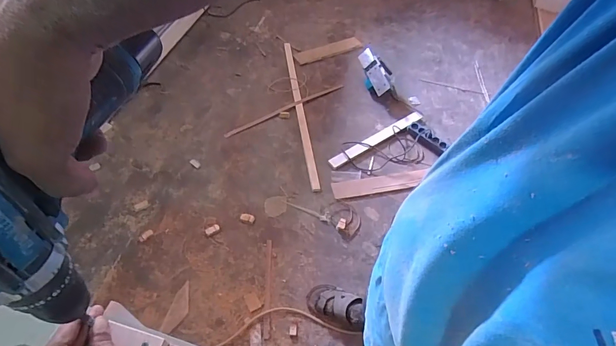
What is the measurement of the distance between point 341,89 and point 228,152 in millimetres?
757

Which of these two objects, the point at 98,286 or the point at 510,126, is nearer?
the point at 510,126

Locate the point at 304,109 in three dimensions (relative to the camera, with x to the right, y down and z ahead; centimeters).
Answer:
(-2.0, -33.5, 193.7)

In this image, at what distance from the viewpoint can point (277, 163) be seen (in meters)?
1.722

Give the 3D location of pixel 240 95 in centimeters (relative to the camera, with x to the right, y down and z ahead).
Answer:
(-36.3, -41.8, 199.2)

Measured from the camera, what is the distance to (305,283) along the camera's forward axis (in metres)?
1.371

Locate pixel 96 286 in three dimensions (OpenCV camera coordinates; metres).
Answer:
(-0.764, 0.411, 1.339)

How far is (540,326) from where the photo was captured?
0.186 m

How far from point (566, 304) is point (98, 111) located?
0.295 metres

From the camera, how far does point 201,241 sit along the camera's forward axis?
1458mm

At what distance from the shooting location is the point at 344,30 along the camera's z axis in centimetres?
241.2

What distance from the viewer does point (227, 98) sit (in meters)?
1.979

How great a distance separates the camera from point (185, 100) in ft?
6.414

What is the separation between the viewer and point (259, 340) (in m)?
1.240

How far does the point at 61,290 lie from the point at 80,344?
90 millimetres

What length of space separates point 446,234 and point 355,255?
121.8 cm

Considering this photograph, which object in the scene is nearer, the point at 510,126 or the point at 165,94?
the point at 510,126

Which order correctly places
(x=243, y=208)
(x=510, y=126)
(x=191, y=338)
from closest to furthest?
1. (x=510, y=126)
2. (x=191, y=338)
3. (x=243, y=208)

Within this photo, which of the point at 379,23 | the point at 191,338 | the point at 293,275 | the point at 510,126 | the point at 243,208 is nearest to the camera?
the point at 510,126

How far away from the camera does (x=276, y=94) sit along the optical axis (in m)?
2.011

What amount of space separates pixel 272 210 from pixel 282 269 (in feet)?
0.860

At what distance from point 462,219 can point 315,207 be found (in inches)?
52.37

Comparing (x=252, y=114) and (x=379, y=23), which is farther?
(x=379, y=23)
